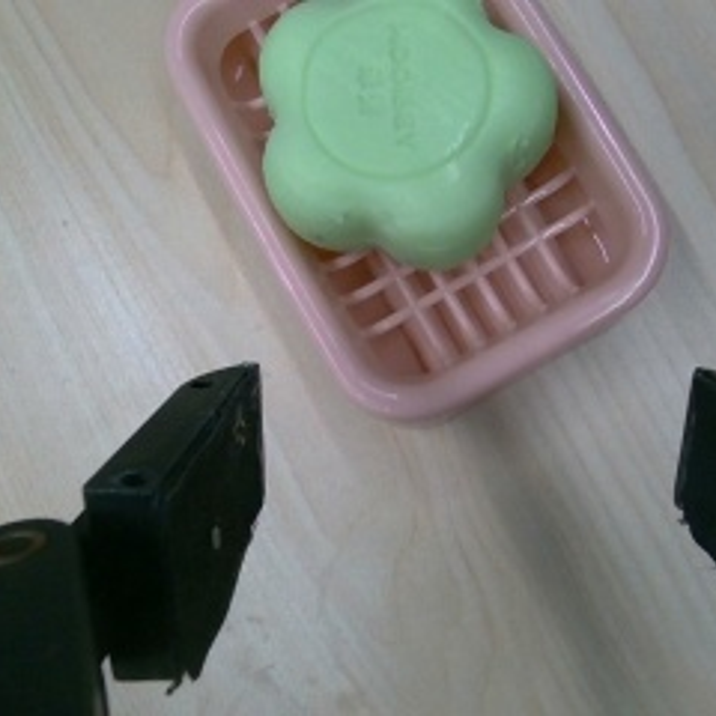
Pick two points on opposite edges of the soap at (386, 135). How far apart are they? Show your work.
True size ≈ 6.0 cm
Endpoints: (269, 135), (553, 135)
Size in the image = 553 - 269 = 284 px
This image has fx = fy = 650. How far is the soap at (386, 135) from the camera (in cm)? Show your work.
Depth = focal length × true size / size in the image = 650 × 6.0 / 284 = 13.7 cm
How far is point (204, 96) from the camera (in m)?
0.155
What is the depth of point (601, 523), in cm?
17.1
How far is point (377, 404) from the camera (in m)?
0.146
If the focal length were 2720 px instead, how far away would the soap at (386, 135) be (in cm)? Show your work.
Depth = focal length × true size / size in the image = 2720 × 6.0 / 284 = 57.5 cm
